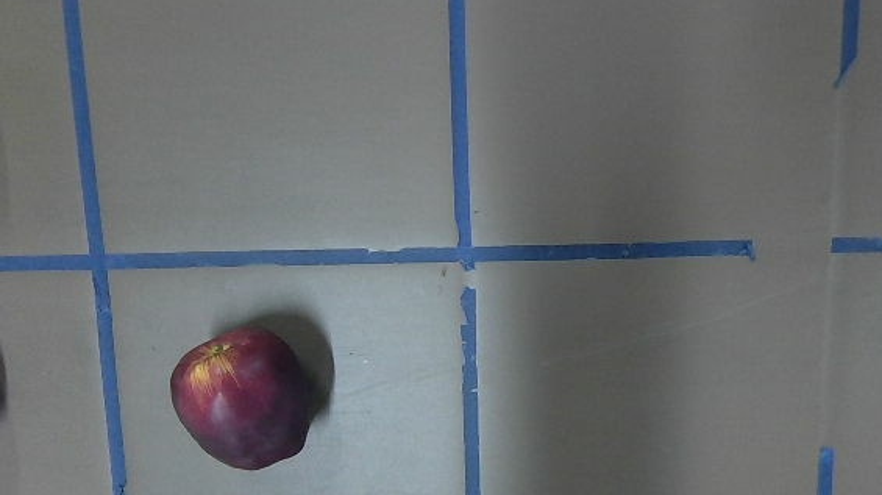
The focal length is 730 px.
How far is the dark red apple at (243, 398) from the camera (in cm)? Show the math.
True span ≈ 8.3 cm
Opposite edges: (214, 338), (275, 461)
Span in the image = √((275 − 214)² + (461 − 338)²) = 137 px
Depth = focal length × true span ÷ span in the image = 730 × 8.3 ÷ 137 = 44.2 cm
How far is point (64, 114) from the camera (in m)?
0.441
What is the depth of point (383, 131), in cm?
44.5
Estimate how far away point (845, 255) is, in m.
0.467
